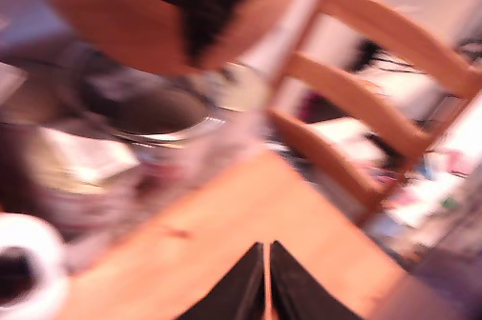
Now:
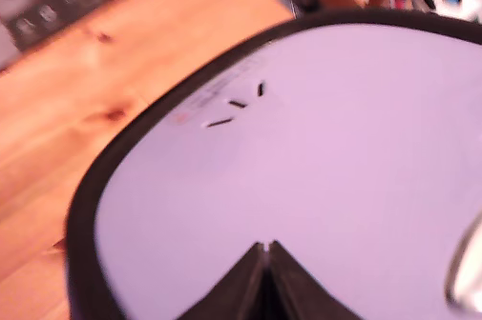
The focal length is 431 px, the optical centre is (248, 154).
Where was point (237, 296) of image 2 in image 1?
on the gripper
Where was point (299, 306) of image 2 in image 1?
on the gripper
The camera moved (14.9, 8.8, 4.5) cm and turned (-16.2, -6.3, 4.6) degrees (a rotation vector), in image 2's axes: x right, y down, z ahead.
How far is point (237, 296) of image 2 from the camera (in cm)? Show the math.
In image 1: it moves with the camera, so can't triangulate
Depth by eye ≈ 9.6 cm
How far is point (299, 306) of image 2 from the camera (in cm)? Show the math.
In image 1: it moves with the camera, so can't triangulate
Depth by eye ≈ 9.1 cm
